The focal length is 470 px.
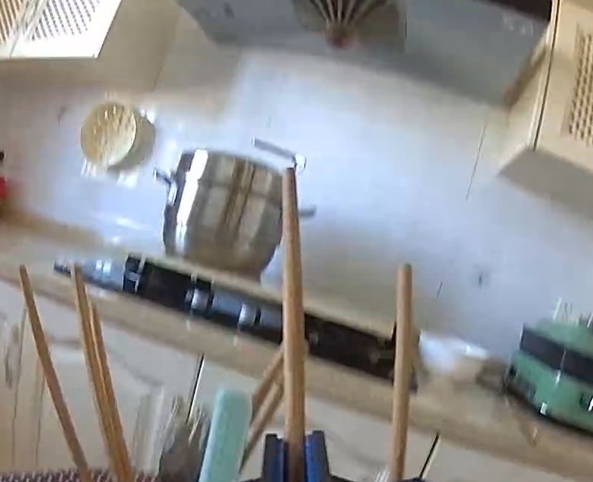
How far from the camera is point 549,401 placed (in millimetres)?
758

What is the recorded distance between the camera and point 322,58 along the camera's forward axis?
131.3 centimetres

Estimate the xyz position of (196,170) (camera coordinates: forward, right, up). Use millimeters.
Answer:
(973, -211, 154)

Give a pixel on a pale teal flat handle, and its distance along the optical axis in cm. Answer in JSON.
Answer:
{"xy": [219, 453], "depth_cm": 22.0}

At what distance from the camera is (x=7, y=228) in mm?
1257

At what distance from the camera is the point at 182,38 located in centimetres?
141.1

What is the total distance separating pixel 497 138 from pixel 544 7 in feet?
1.698

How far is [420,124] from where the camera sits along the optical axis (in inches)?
48.99

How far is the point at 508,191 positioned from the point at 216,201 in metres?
0.780

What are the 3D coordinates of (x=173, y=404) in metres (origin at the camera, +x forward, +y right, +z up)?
(0.739, -0.213, -0.275)

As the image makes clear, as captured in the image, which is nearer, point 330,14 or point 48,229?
point 330,14

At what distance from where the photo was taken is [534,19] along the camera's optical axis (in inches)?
28.82

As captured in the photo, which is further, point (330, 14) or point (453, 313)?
point (453, 313)

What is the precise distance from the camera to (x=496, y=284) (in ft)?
3.859

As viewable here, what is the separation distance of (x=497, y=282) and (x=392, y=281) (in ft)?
0.957

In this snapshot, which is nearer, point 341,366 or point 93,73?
point 341,366

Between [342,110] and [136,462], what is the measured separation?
3.417 feet

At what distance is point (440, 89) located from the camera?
1.238m
